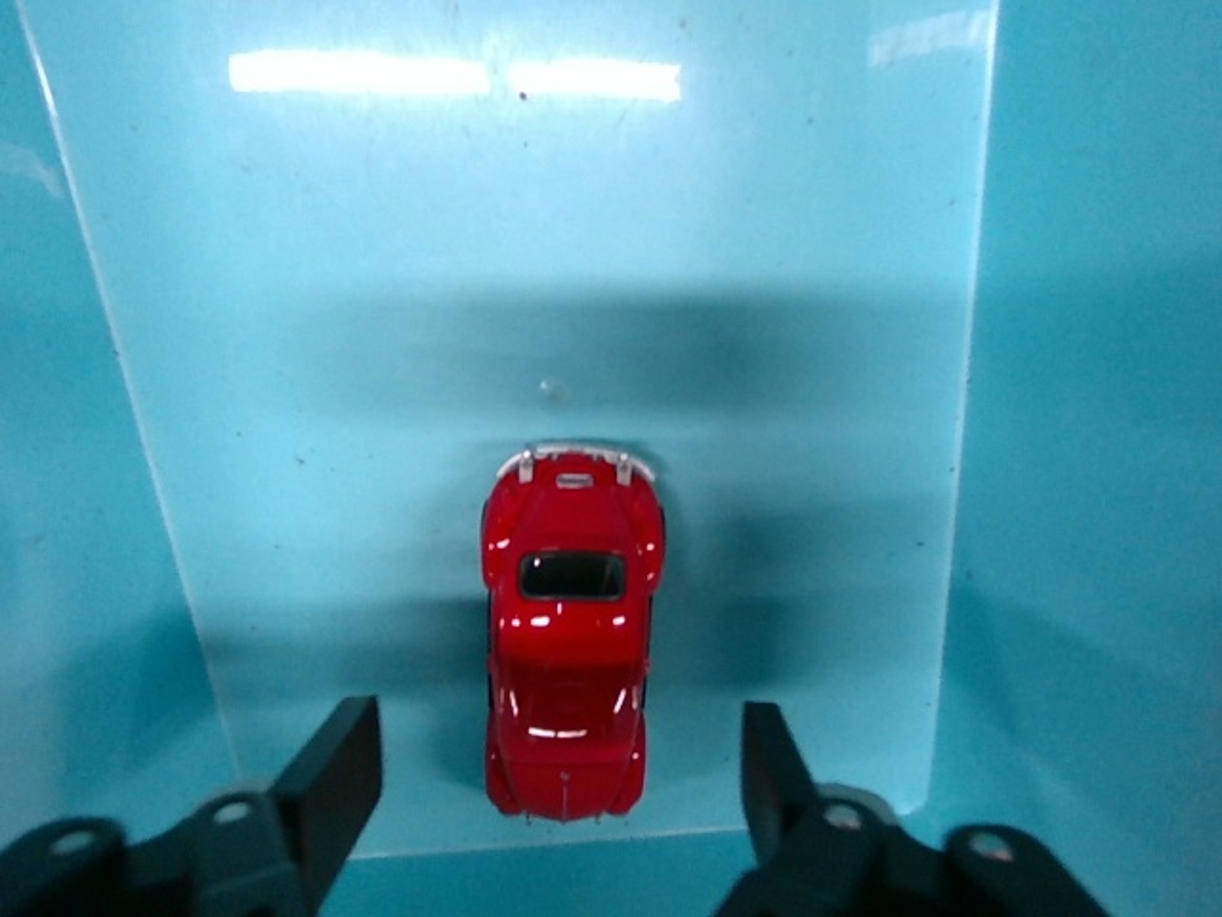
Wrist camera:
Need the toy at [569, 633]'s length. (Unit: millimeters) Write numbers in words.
Ninety-seven millimetres.

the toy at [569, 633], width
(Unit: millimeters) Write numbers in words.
Thirty-eight millimetres.

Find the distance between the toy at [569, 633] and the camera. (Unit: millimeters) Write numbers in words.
One hundred sixty-nine millimetres.

